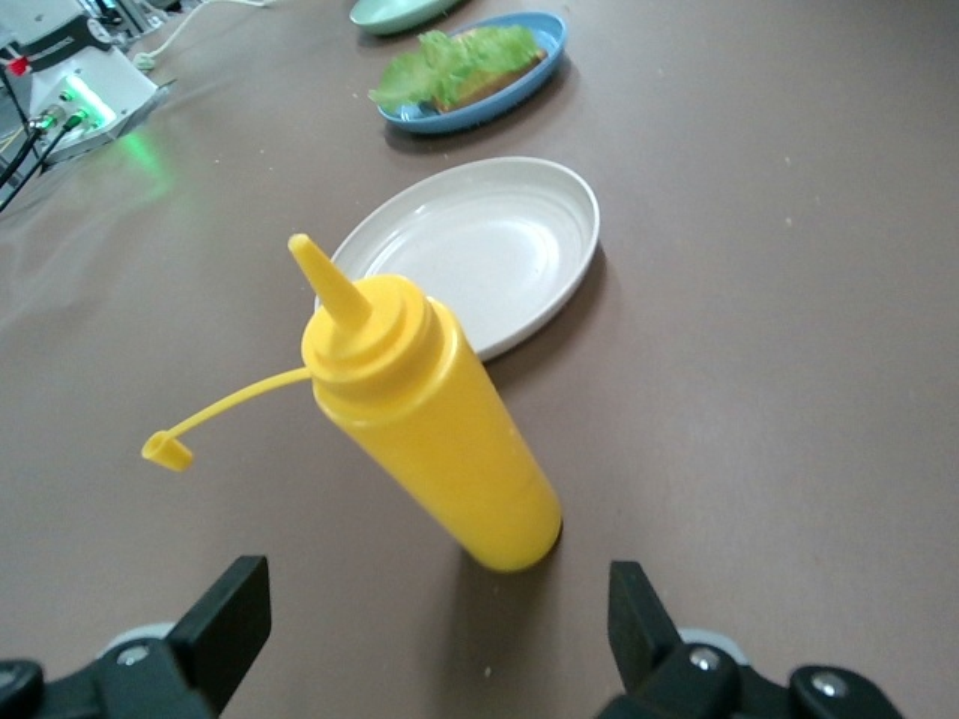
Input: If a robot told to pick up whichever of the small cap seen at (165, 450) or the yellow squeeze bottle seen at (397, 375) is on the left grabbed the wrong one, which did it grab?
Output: the yellow squeeze bottle
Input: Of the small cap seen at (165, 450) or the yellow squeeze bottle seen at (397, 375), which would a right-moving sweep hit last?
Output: the yellow squeeze bottle
